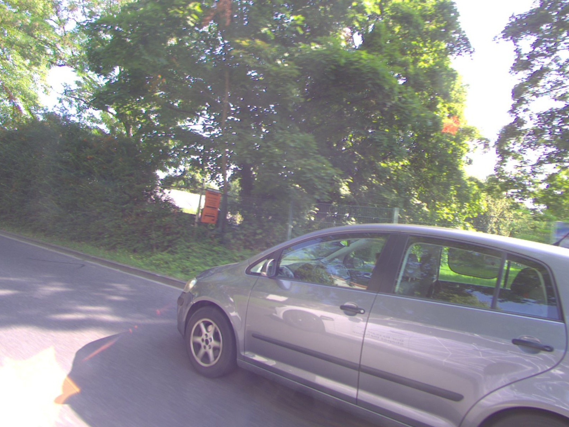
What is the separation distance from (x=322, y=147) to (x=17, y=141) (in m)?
10.3

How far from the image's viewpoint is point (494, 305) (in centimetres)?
313

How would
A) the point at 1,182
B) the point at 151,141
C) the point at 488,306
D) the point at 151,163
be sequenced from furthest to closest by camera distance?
1. the point at 1,182
2. the point at 151,163
3. the point at 151,141
4. the point at 488,306

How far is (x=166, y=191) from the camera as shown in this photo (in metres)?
10.5

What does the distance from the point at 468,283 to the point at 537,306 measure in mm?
716

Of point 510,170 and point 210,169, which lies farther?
point 510,170

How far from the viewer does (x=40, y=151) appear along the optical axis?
12.1m

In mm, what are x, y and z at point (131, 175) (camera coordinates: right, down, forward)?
(-4138, -995, 9740)

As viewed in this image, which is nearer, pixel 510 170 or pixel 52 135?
pixel 52 135

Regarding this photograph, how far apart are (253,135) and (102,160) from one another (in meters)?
4.75

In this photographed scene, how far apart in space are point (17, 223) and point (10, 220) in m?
0.92

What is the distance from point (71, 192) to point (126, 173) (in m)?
2.56

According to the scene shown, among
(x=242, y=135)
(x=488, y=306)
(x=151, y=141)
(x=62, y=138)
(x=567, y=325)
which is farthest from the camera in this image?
(x=62, y=138)

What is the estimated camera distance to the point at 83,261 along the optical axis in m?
8.92

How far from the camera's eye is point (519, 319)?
3.13 meters

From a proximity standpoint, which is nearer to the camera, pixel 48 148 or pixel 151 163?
pixel 151 163

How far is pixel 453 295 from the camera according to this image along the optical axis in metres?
2.44

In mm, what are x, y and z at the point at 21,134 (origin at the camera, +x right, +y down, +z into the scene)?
(-8575, -2462, 11918)

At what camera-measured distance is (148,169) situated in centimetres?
1040

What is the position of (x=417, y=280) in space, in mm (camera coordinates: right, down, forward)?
(988, 481, 2548)

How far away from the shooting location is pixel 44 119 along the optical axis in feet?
38.5

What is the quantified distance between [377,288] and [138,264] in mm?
6399

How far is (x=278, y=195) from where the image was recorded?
904 cm
